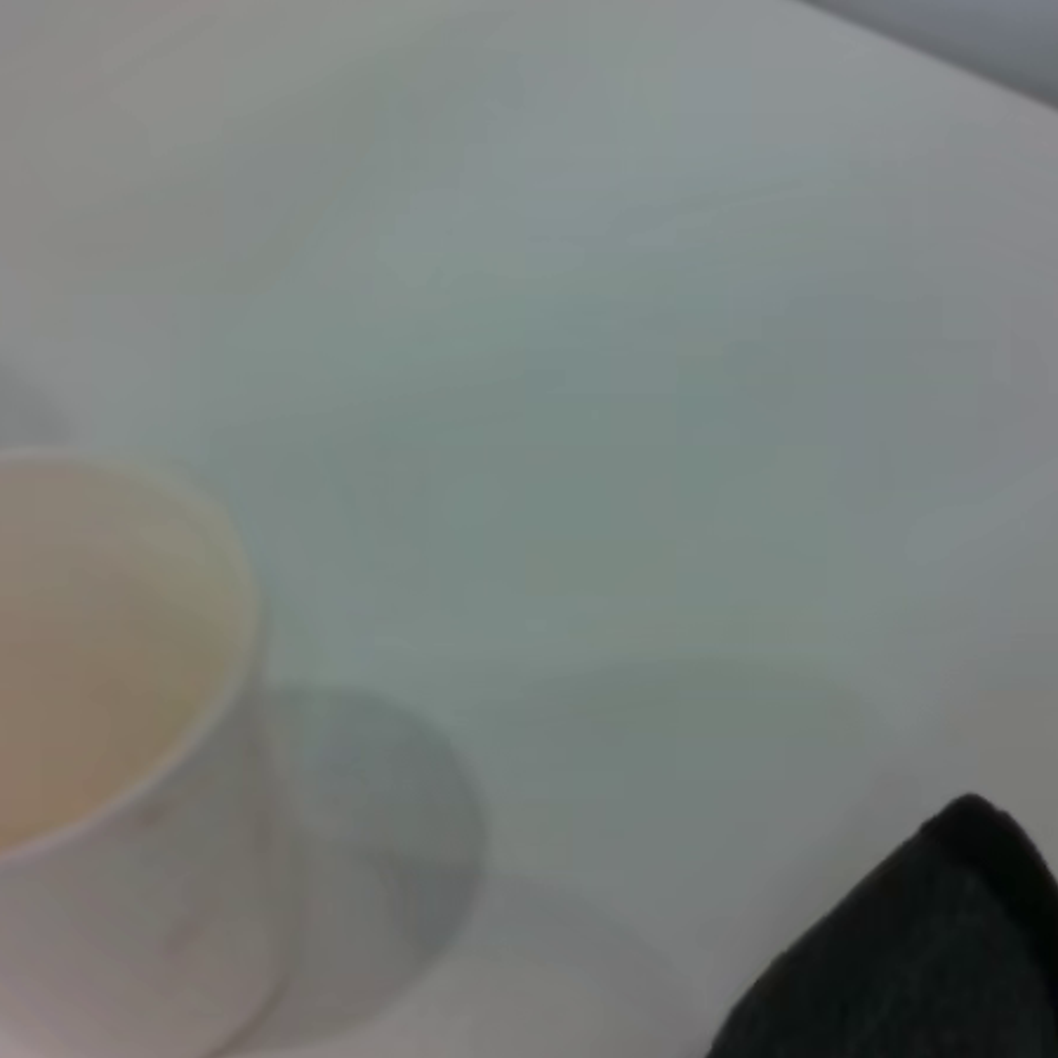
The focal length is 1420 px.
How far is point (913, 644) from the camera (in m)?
0.287
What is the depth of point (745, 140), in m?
0.413
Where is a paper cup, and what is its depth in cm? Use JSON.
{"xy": [15, 865], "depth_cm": 17.2}
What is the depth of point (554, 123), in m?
0.427
